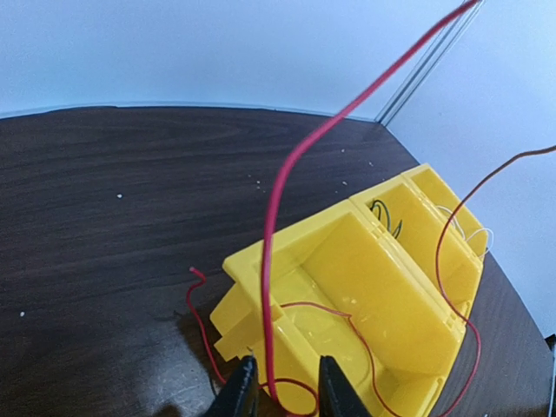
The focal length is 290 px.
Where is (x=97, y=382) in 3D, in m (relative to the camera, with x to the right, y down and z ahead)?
(-0.110, 0.097, 0.128)

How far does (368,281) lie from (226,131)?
24.1 cm

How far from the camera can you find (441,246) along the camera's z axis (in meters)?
0.28

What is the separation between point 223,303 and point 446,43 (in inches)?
28.19

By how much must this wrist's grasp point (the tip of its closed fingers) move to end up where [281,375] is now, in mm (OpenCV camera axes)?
(-3, 26, 39)

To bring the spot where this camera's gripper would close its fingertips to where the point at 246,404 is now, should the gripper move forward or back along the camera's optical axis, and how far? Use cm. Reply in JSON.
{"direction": "back", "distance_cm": 2.6}

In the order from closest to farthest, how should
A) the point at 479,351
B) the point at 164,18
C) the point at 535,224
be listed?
the point at 164,18 → the point at 479,351 → the point at 535,224

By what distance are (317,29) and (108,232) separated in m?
0.40

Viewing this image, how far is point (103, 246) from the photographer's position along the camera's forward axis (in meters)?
0.18

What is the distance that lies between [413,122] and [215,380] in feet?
2.29

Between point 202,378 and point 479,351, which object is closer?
point 202,378

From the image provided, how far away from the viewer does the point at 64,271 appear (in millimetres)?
157

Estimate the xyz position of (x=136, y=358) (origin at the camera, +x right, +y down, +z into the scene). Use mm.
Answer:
(-92, 87, 150)

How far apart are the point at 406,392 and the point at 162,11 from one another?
443mm

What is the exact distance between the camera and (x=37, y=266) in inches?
5.81

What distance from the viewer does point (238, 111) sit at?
38.6 centimetres

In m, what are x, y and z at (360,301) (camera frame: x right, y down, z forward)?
(0.060, 0.068, 0.223)

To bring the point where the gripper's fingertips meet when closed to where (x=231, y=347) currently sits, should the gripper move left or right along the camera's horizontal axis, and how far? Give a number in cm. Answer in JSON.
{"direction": "left", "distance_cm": 3.4}

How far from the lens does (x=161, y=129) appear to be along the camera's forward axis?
0.29m

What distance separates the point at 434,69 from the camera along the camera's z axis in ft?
1.90

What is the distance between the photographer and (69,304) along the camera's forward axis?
5.79 inches

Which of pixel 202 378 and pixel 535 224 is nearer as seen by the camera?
pixel 202 378

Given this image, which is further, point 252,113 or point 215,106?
point 252,113

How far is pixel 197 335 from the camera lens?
0.18 meters

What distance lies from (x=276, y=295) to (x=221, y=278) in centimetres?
4.6

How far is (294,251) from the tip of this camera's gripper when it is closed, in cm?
10.0

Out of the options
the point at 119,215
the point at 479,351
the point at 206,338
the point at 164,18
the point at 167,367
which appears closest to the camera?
the point at 167,367
